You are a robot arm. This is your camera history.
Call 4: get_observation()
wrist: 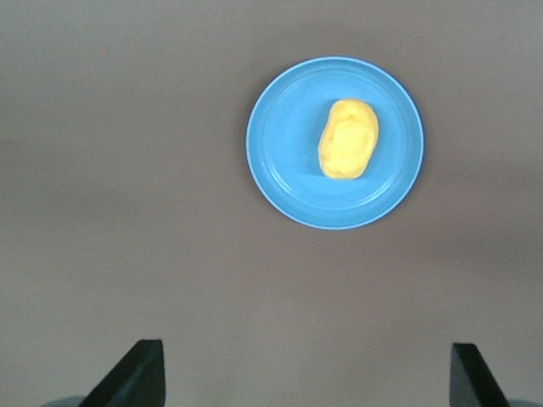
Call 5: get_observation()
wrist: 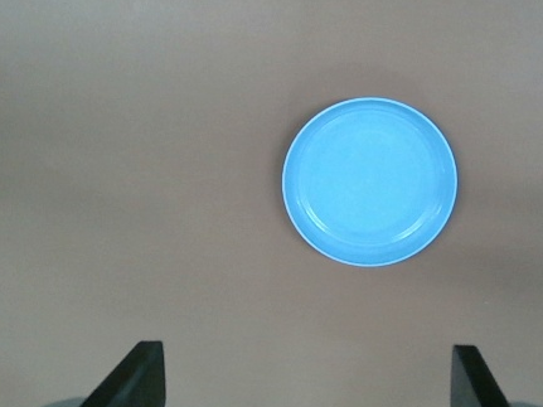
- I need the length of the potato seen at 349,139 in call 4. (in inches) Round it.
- 3 inches
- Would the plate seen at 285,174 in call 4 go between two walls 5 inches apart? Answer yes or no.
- No
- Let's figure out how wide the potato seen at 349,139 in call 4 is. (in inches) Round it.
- 2 inches
